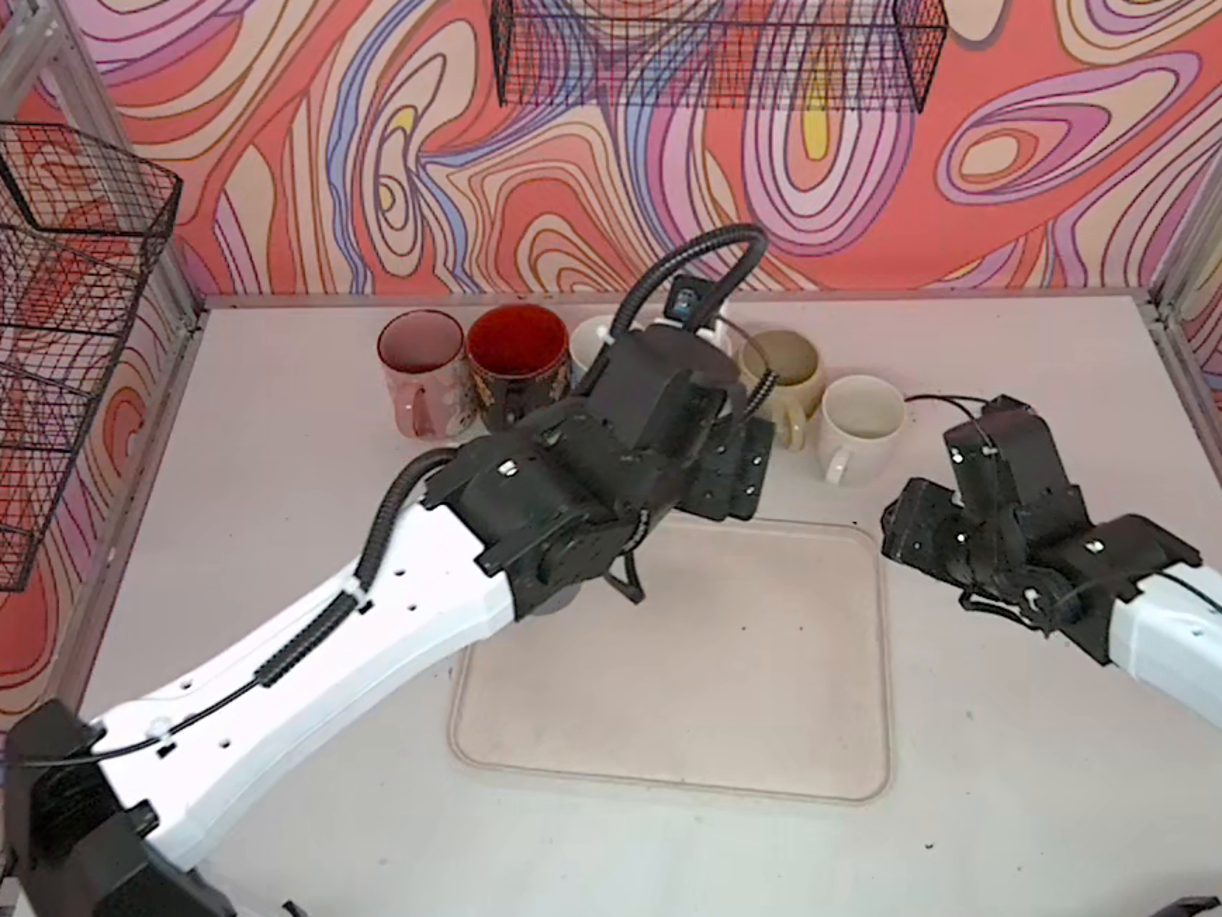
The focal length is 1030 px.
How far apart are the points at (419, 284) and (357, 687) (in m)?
0.849
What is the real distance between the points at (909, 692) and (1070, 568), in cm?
35.8
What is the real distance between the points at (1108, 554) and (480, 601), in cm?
36.8
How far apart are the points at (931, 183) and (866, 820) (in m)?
0.679
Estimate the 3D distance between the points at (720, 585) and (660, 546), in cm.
7.0
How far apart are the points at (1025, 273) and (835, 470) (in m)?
0.456
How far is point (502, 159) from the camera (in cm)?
112.5
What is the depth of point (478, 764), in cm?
87.2
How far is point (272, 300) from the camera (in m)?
1.270
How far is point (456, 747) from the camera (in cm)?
87.9
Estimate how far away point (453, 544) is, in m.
0.484
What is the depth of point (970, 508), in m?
0.684
